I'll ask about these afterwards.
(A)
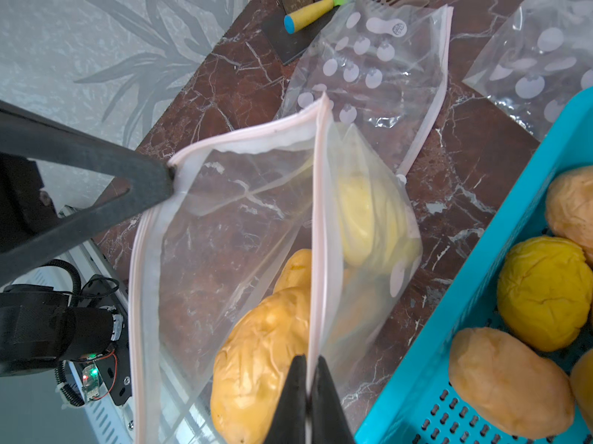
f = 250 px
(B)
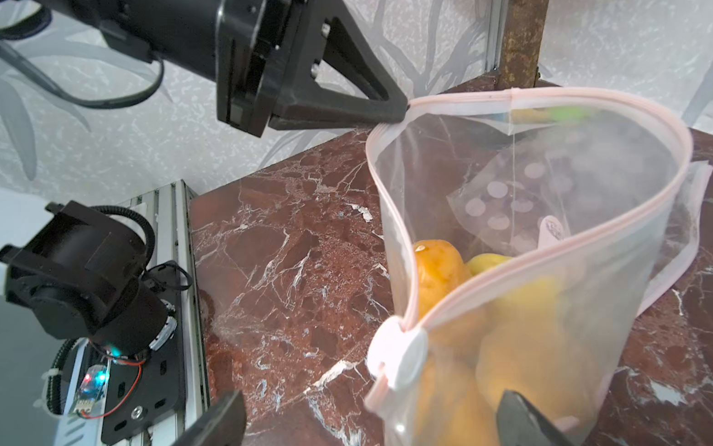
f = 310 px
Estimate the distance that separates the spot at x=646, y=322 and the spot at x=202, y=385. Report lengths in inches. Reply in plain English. The Euclidean distance from the spot at x=646, y=322 to the spot at x=202, y=385 measures 16.4 inches.
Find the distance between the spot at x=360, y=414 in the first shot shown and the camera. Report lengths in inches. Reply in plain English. The z-distance from the camera to the spot at x=360, y=414 in the first shot shown is 9.7 inches.
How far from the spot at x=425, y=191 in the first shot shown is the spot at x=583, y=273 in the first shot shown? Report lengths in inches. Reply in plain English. The segment joining the spot at x=583, y=273 in the first shot shown and the spot at x=425, y=191 in the first shot shown has a length of 5.8 inches.
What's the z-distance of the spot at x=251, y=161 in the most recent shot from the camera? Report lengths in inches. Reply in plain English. Looking through the camera, the spot at x=251, y=161 in the most recent shot is about 25.0 inches away.
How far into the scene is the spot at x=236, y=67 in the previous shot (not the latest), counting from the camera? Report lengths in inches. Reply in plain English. From the lens, the spot at x=236, y=67 in the previous shot (not the latest) is about 19.8 inches away.
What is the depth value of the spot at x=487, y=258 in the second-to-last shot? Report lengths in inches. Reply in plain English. Along the camera's viewing axis, the spot at x=487, y=258 in the second-to-last shot is 6.4 inches out.
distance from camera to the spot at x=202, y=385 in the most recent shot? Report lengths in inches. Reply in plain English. The image puts the spot at x=202, y=385 in the most recent shot at a depth of 12.1 inches.
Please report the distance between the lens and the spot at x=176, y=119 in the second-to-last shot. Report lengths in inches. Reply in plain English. The distance from the camera to the spot at x=176, y=119 in the second-to-last shot is 20.3 inches.
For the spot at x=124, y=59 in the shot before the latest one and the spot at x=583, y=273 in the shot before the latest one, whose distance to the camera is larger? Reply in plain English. Comparing the spot at x=583, y=273 in the shot before the latest one and the spot at x=124, y=59 in the shot before the latest one, the more distant object is the spot at x=124, y=59 in the shot before the latest one.
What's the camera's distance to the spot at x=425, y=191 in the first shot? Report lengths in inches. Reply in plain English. In camera coordinates, the spot at x=425, y=191 in the first shot has a depth of 11.6 inches.
